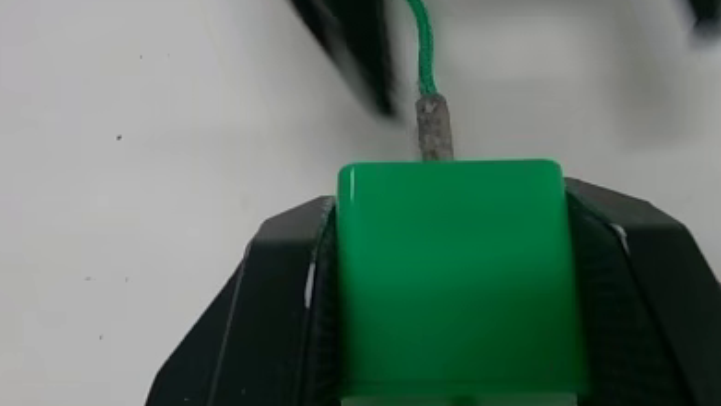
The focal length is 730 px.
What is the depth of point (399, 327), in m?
0.079
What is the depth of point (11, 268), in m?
0.112
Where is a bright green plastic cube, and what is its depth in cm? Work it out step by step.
Position in the image: (456, 248)
Opposite edges: (341, 297), (573, 291)
Apparent span = sqrt((573 - 341)^2 + (297 - 291)^2) = 232 px
Physical span ≈ 2.6 cm
Depth = focal length * physical span / apparent span = 730 * 2.6 / 232 = 8.2 cm
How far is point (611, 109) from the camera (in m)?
0.121
